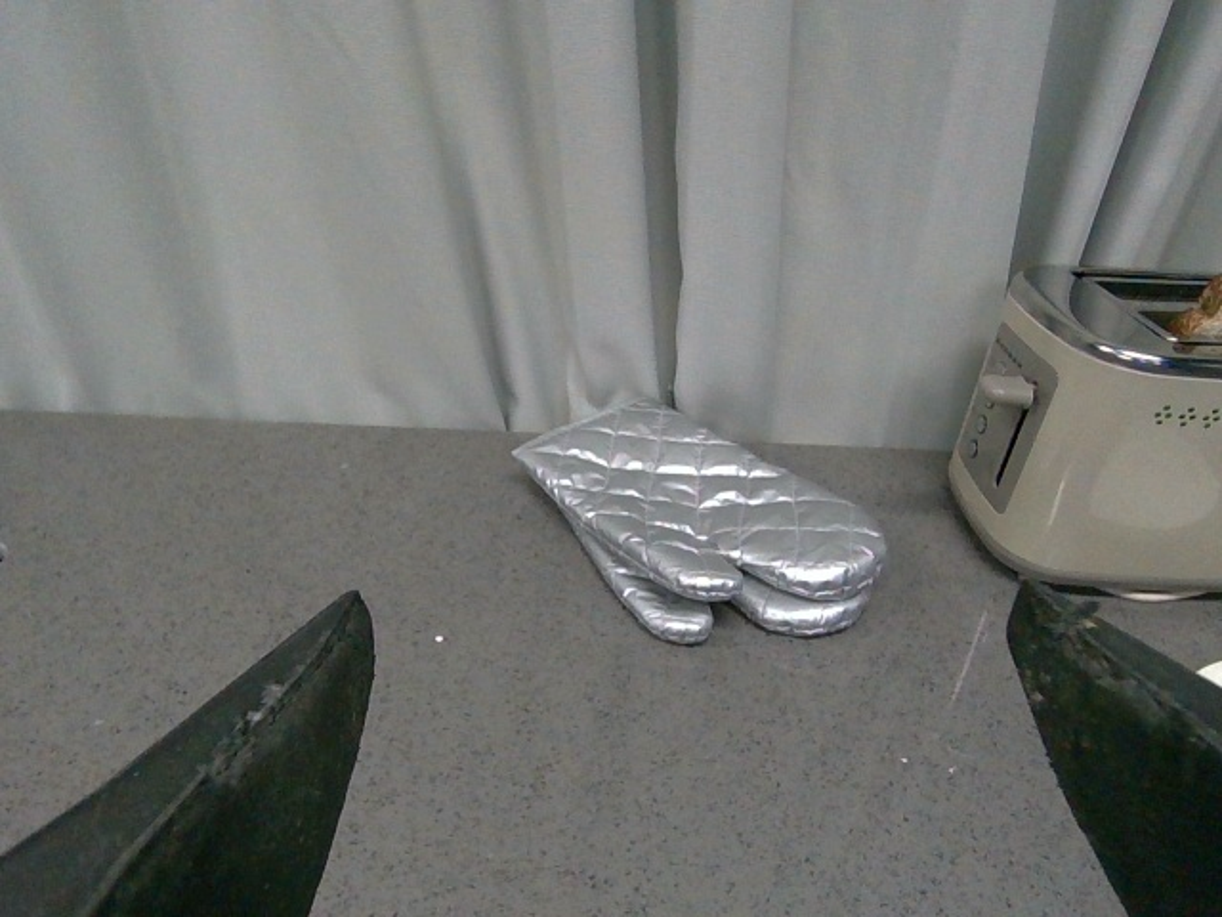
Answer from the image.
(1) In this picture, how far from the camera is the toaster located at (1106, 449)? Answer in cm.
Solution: Roughly 47.3 cm.
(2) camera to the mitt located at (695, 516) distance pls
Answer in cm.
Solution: Roughly 55.8 cm.
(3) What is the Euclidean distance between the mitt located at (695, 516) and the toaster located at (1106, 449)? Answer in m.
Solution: Roughly 0.266 m.
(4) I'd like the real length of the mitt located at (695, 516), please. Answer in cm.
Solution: Roughly 28.5 cm.
